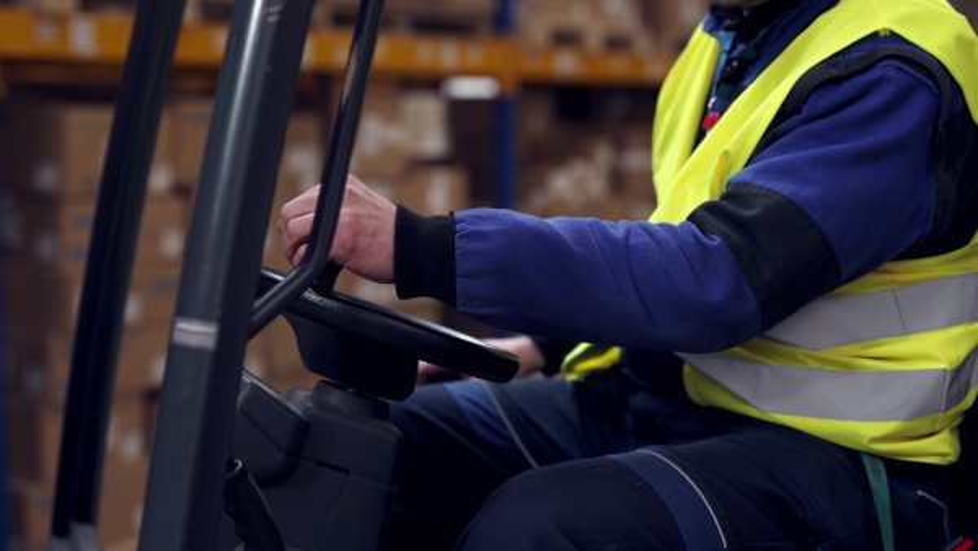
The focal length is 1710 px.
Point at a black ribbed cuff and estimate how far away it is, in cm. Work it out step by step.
Pixel: (424, 256)
Edges: (416, 214), (432, 297)
Span in pixels = √((432 - 416)² + (297 - 214)²) = 85 px
Actual span ≈ 8.2 cm
Distance from the camera = focal length × actual span / span in pixels = 1710 × 8.2 / 85 = 165.0 cm
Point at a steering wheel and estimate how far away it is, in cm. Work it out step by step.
Pixel: (382, 343)
Edges: (258, 290), (512, 375)
Span in pixels = √((512 - 258)² + (375 - 290)²) = 268 px
Actual span ≈ 27.0 cm
Distance from the camera = focal length × actual span / span in pixels = 1710 × 27.0 / 268 = 172.3 cm
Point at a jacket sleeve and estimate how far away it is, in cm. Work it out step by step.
Pixel: (726, 240)
Edges: (398, 284), (926, 157)
Span in pixels = √((926 - 398)² + (284 - 157)²) = 543 px
Actual span ≈ 52.9 cm
Distance from the camera = focal length × actual span / span in pixels = 1710 × 52.9 / 543 = 166.6 cm
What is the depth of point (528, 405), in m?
2.114
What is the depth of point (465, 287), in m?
1.642
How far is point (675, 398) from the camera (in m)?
1.979
